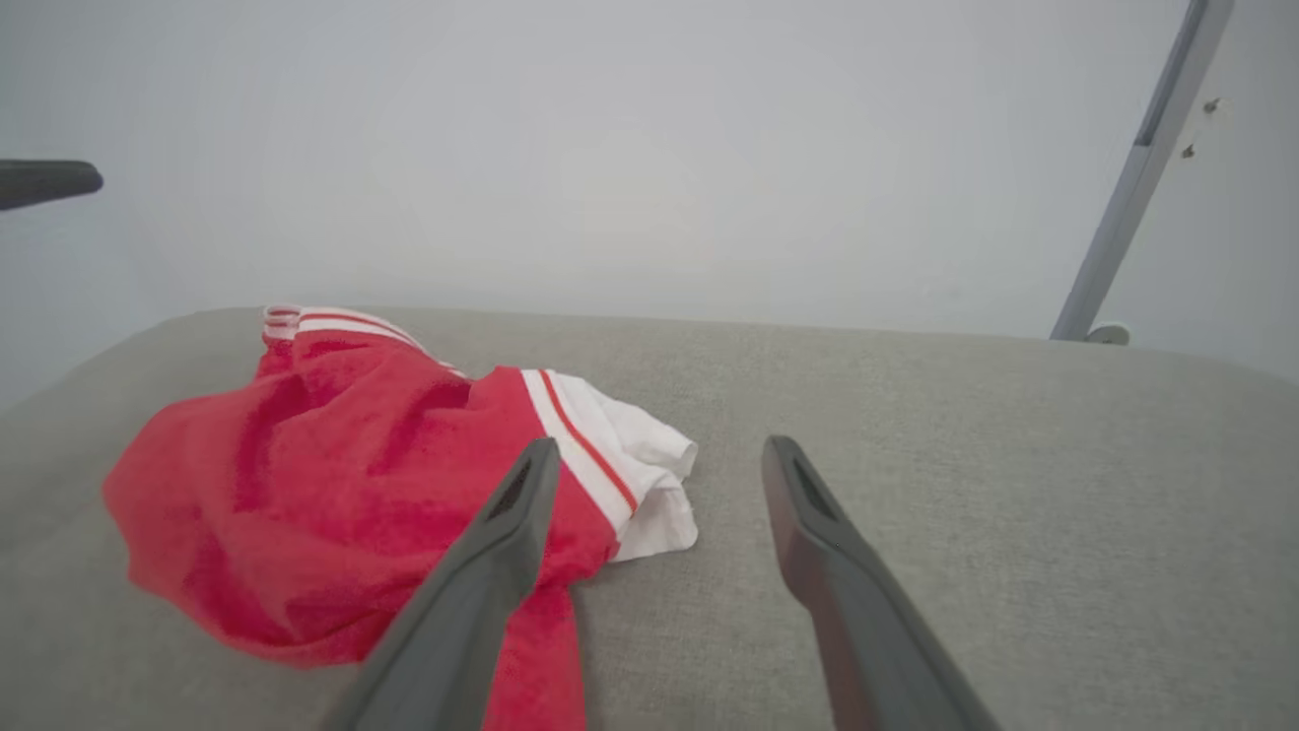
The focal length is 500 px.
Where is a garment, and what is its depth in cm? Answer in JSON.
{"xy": [299, 485], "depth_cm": 18.9}
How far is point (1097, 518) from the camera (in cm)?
22.8
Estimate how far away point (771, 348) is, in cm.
37.0
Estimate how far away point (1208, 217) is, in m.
0.470
